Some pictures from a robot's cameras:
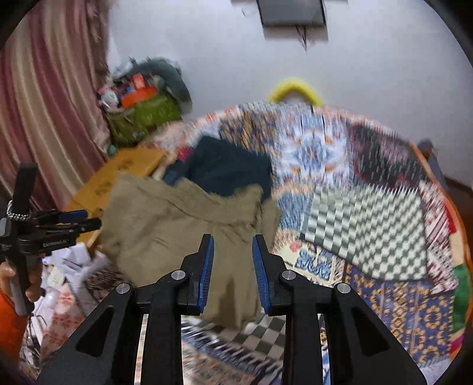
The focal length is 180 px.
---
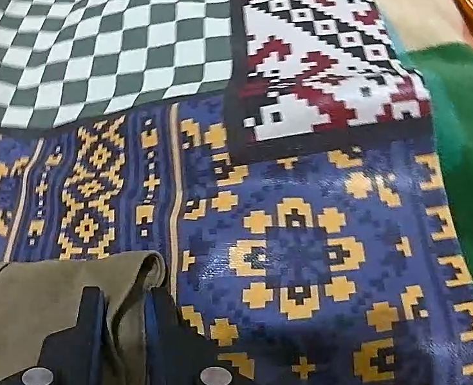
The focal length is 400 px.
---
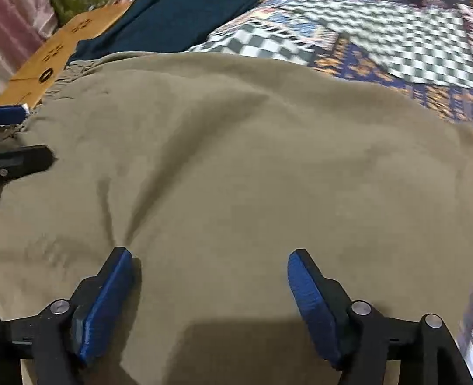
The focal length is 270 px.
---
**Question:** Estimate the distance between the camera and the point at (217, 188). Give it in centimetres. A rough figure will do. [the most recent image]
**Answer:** About 14 centimetres.

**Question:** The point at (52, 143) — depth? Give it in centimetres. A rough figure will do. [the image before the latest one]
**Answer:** The depth is 17 centimetres.

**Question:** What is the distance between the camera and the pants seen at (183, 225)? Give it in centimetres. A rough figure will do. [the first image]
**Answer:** The depth is 27 centimetres.

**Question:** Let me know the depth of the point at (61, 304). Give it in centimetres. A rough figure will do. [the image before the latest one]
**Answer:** 10 centimetres, roughly.

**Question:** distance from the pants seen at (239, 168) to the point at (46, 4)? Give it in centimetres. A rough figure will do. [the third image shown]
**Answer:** Approximately 202 centimetres.

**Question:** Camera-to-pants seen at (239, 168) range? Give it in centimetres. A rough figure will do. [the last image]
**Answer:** 15 centimetres.

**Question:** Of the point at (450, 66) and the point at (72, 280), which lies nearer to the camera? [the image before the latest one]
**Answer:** The point at (72, 280) sits closer.

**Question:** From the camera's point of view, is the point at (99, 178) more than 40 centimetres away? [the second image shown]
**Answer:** no

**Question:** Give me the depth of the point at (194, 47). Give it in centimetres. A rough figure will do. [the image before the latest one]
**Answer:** Approximately 18 centimetres.

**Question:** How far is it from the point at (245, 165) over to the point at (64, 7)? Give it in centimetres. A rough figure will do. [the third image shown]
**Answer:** approx 190 centimetres

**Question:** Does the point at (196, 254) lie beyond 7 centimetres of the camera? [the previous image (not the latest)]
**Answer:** yes

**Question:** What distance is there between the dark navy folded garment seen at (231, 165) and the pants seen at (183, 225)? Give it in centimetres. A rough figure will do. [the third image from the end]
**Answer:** Approximately 17 centimetres.

